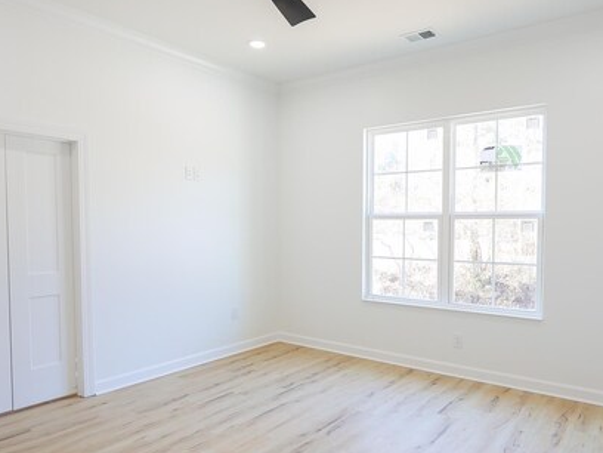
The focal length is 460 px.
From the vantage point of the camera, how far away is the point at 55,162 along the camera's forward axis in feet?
12.4

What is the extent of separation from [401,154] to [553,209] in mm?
1568

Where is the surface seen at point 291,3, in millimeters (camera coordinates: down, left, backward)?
(-1244, 40, -2677)

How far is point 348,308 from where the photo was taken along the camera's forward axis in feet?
15.7

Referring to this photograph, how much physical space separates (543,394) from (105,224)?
3796 millimetres

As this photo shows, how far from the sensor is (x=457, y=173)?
4111mm

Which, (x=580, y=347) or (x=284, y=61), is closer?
(x=580, y=347)

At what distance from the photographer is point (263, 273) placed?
5284 mm

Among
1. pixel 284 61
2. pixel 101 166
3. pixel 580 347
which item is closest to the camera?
pixel 580 347

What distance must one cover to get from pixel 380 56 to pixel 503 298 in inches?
98.8

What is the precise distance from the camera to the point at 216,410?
3417 mm

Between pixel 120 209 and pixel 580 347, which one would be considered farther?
pixel 120 209

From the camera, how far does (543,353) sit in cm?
349

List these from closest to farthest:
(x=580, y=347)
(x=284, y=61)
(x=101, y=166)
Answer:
(x=580, y=347) < (x=101, y=166) < (x=284, y=61)

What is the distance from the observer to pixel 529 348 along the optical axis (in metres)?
3.56

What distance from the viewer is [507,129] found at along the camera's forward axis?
3821mm

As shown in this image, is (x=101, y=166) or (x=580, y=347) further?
(x=101, y=166)

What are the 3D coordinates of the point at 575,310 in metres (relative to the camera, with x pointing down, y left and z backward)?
(0.65, -2.12, -3.34)

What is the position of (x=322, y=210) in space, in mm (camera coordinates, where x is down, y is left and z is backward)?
(-162, -252, -5035)

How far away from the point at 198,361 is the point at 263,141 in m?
2.46

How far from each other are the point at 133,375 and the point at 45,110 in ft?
7.25

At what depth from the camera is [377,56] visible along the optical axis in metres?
4.42

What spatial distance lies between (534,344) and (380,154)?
7.59 feet
